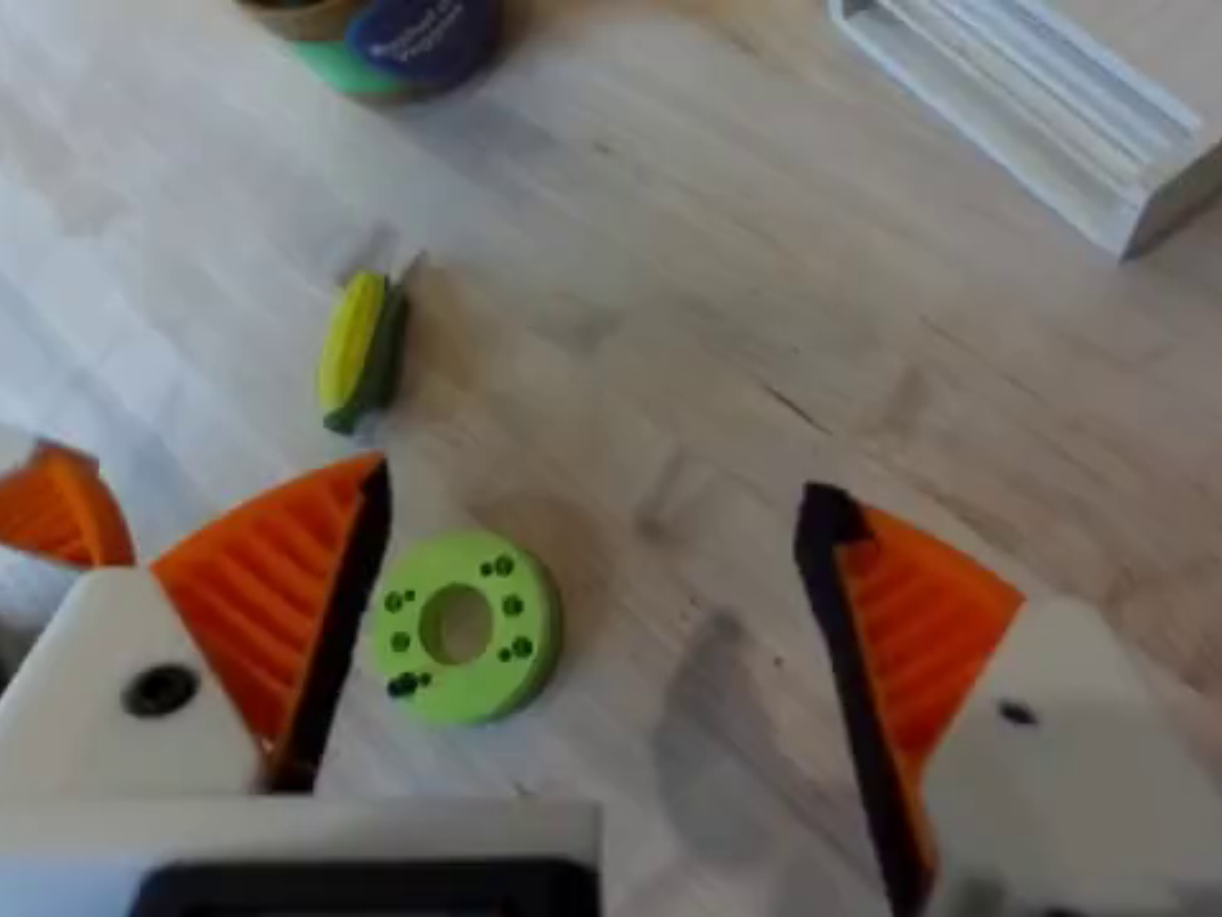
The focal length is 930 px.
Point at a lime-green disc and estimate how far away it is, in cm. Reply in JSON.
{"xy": [451, 691], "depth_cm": 41.5}
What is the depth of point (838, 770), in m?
0.377
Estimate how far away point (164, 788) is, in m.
0.126
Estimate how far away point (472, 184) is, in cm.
51.2
